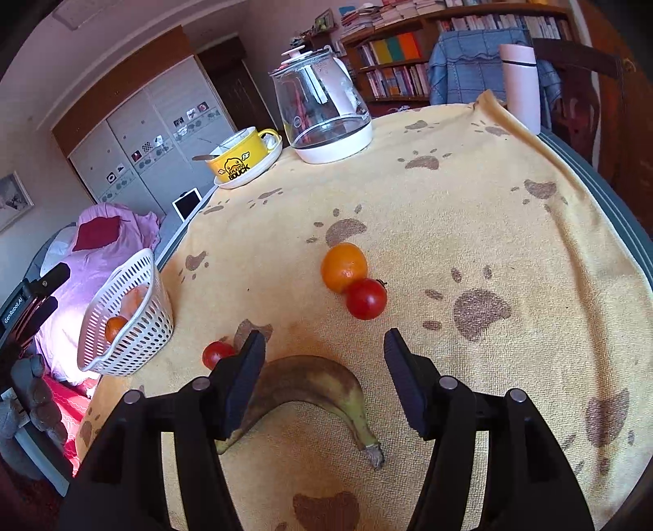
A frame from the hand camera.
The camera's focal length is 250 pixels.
Question: How far away from the viewer does the banana at pixel (310, 386) sit?
a: 31.7 centimeters
b: 13.9 centimeters
c: 47.7 centimeters
d: 21.0 centimeters
Answer: b

Question: Report the point-to-point distance between the banana at pixel (310, 386) and point (492, 349).
a: 24.6 centimeters
b: 11.8 centimeters
Answer: b

Question: Give me the depth of point (492, 349).
a: 28.3 centimeters
b: 12.9 centimeters
c: 19.1 centimeters
d: 42.0 centimeters
Answer: b

Question: Between point (398, 256) and point (498, 439), how far is it?
a: 24.2 centimeters
b: 17.3 centimeters
Answer: b

Question: What depth would a depth sensor at the camera report for point (151, 104)?
a: 389.5 centimeters
b: 674.0 centimeters
c: 225.1 centimeters
Answer: c

Question: Find the distance between point (286, 393) and the camera.
a: 3.1 centimeters
b: 14.3 centimeters
c: 6.7 centimeters
Answer: b

Question: Looking at this photo, would you say point (398, 256) is nearer to the camera than point (498, 439)?
a: No
b: Yes
Answer: a

Question: Point (382, 216) vs point (200, 137): is the first one farther from the camera?
a: No
b: Yes
Answer: a

